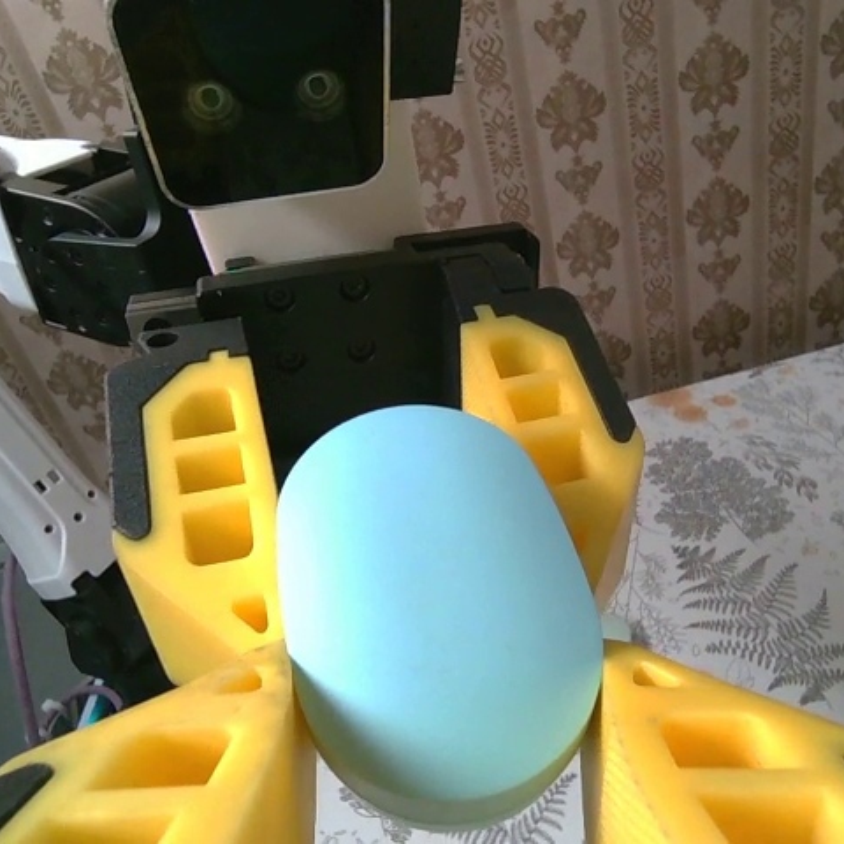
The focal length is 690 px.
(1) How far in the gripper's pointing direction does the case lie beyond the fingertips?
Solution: About 7 mm
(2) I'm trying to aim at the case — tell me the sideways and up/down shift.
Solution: Left 2 mm; up 20 mm
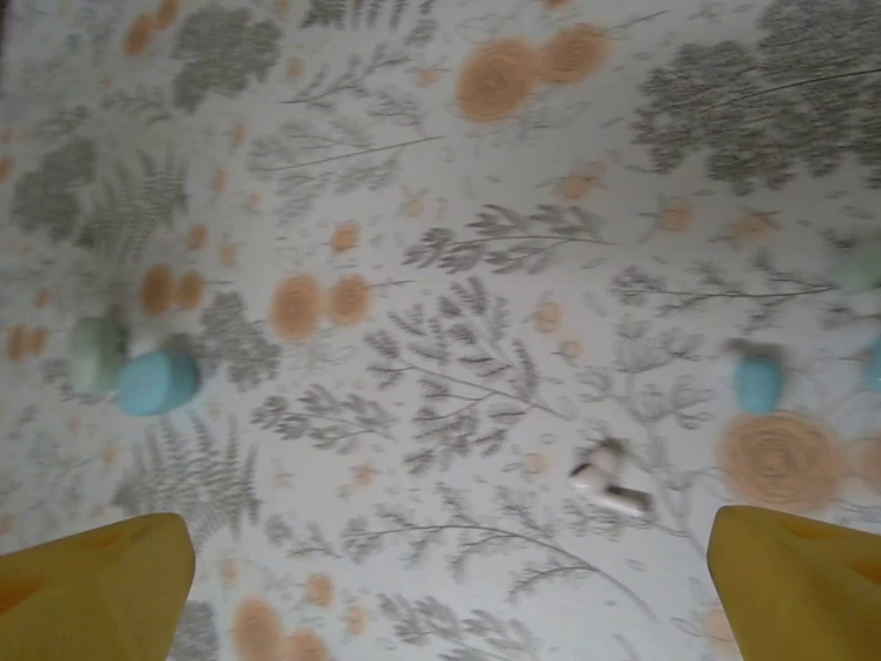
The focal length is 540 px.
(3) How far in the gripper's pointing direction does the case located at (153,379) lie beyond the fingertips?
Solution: About 237 mm
